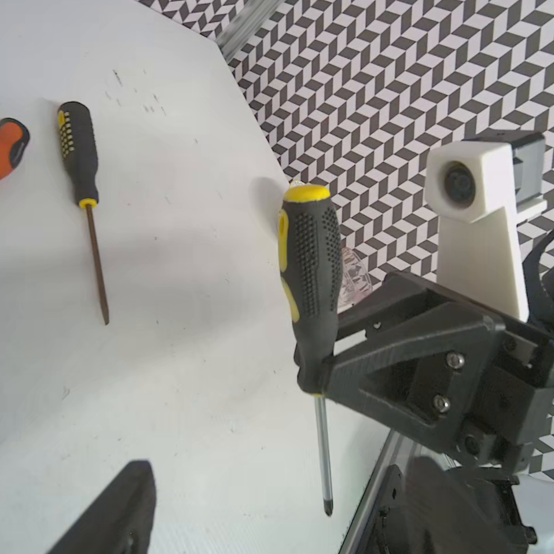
Q1. In the camera's frame, what displacement brings the black-and-yellow handle @ column 307, row 216 to where the screwdriver @ column 76, row 124 is? Give left/right, up/down and forward/back. Give it in inches.
A1. left 7.1, then up 3.5, then forward 7.5

Q2. Is the black-and-yellow handle @ column 307, row 216 more than 2 inches in width? Write 1 for yes and 0 for no.
A2. 0

